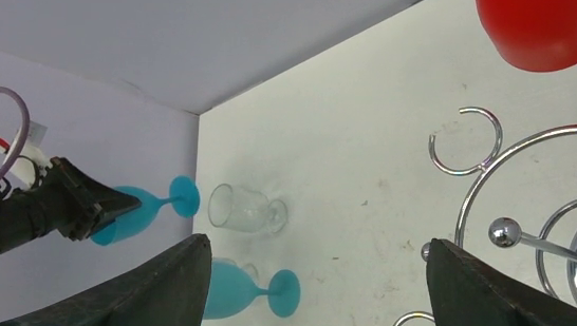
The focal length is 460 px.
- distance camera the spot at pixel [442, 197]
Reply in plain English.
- The spot at pixel [442, 197] is at a depth of 556 millimeters.
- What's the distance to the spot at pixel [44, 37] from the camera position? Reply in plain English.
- The spot at pixel [44, 37] is at a depth of 779 millimeters.
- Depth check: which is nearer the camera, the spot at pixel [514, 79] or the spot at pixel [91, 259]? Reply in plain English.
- Between the spot at pixel [514, 79] and the spot at pixel [91, 259], the one closer to the camera is the spot at pixel [514, 79].
